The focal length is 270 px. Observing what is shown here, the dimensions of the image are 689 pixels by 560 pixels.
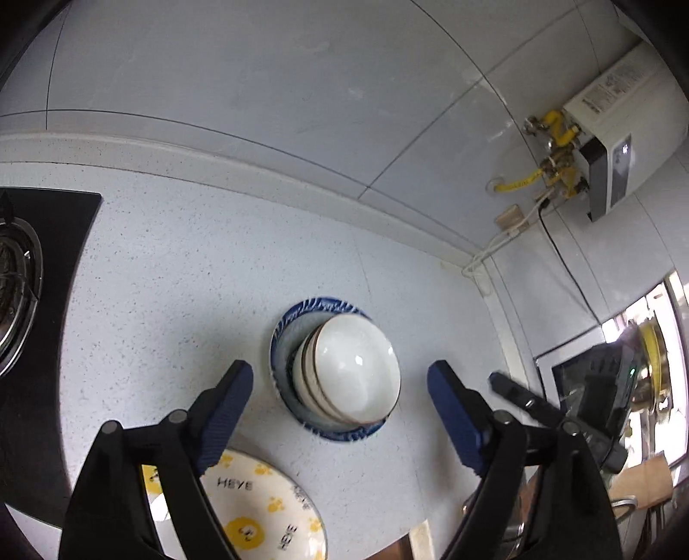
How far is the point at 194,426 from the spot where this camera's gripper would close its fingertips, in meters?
0.079

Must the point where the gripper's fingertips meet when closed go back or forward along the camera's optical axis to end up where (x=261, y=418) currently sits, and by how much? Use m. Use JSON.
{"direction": "forward", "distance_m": 0.112}

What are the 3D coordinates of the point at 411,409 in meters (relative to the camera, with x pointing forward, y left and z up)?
(0.370, -0.107, -0.183)

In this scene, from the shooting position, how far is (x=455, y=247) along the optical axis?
69.6cm

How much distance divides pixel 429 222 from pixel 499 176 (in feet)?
0.667

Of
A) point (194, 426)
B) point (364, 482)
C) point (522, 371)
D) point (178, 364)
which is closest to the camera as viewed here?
point (194, 426)

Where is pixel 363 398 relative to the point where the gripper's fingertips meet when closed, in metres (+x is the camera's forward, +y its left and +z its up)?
(0.167, -0.026, -0.094)

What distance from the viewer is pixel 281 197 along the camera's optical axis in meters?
0.406

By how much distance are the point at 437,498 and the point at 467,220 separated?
0.609 m

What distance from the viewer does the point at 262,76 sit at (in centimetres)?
23.1

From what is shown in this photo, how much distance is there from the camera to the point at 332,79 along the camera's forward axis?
0.842 feet

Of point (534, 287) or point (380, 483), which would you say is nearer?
point (380, 483)

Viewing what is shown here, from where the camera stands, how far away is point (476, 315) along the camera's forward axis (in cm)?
68.6

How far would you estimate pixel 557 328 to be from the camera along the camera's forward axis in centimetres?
58.1

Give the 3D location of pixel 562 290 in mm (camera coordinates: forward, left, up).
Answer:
(579, -650, -3)

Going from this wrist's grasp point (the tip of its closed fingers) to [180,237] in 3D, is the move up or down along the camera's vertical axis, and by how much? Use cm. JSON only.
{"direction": "up", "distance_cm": 9.9}

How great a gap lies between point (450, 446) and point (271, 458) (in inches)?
12.73

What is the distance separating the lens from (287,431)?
0.820 feet

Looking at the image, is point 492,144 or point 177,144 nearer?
point 177,144

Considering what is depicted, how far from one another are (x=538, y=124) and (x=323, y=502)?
671 millimetres

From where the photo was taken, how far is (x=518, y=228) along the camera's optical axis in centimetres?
65.9

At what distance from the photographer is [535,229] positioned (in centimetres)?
66.0

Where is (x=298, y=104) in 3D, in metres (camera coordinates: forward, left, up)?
(0.280, 0.057, 0.242)

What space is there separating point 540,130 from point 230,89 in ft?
1.766

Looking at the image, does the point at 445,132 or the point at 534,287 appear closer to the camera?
the point at 445,132

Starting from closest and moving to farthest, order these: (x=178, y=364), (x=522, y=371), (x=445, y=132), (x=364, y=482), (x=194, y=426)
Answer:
(x=194, y=426) < (x=178, y=364) < (x=364, y=482) < (x=445, y=132) < (x=522, y=371)

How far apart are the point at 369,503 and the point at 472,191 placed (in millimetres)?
604
